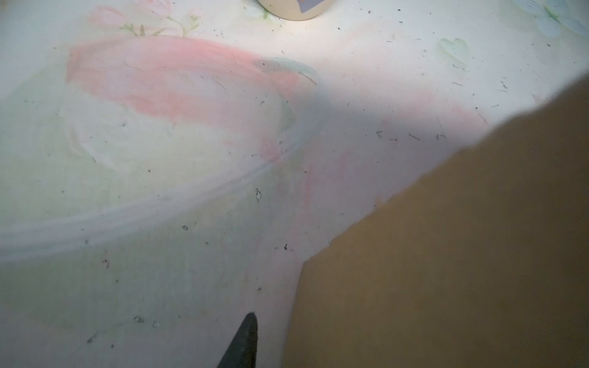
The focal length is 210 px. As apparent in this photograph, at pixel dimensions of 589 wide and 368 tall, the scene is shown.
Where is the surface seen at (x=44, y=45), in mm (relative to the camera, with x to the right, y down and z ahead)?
(-175, -106, 150)

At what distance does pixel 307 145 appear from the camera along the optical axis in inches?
6.11

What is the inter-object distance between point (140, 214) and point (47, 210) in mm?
50

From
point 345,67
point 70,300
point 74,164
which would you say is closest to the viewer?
point 70,300

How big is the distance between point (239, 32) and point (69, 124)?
0.142 meters

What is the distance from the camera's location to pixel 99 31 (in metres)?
0.160

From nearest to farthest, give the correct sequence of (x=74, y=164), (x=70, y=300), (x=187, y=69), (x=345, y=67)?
(x=70, y=300)
(x=74, y=164)
(x=187, y=69)
(x=345, y=67)

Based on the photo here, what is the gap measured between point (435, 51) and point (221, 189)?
0.250 metres

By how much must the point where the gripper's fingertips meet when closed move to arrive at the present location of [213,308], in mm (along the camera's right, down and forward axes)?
(-40, 4, 21)

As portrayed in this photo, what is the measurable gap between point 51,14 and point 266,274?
0.245 m

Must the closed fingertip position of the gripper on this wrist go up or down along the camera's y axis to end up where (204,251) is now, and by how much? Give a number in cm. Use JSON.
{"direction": "up", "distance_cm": 2.3}

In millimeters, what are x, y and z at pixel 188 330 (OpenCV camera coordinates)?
(-52, 64, 110)

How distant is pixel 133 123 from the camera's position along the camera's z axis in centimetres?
14.2

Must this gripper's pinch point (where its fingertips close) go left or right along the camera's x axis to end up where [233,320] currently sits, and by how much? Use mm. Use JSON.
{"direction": "left", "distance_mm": 28}

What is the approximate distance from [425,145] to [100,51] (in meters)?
0.263

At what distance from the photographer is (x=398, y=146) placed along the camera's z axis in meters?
0.167

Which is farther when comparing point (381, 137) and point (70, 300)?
point (381, 137)

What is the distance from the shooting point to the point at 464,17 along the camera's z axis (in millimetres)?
237

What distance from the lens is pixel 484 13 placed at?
0.245 metres

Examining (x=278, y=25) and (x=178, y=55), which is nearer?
(x=178, y=55)

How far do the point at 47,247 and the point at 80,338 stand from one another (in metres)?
0.051

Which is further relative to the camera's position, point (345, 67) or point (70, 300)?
point (345, 67)

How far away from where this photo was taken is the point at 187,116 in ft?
0.488

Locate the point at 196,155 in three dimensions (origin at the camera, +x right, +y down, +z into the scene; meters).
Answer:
(-0.062, -0.029, 0.141)

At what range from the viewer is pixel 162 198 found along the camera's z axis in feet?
0.424

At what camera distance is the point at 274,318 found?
117mm

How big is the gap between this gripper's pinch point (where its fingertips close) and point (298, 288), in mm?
31
